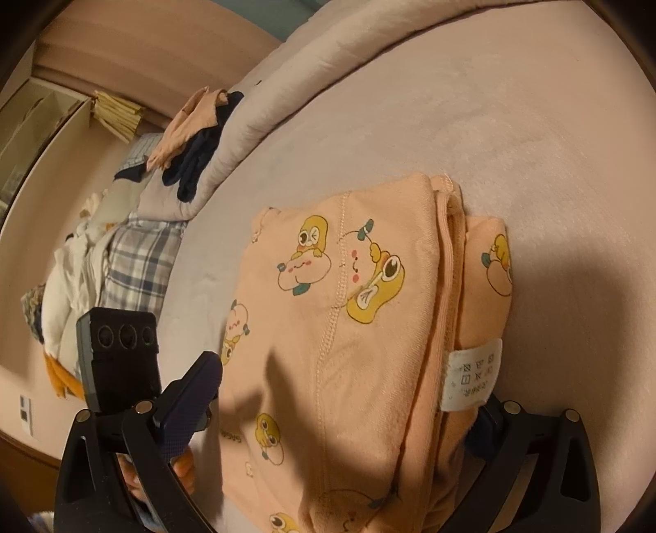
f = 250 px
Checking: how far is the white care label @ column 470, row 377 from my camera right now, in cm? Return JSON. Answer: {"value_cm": 7}
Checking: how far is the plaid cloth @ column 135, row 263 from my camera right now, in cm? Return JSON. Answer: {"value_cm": 59}
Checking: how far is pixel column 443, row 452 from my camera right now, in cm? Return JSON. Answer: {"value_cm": 7}
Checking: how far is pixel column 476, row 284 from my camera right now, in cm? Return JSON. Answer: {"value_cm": 9}
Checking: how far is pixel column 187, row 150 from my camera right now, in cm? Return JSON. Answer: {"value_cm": 47}
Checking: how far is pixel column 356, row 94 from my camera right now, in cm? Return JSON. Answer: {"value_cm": 24}
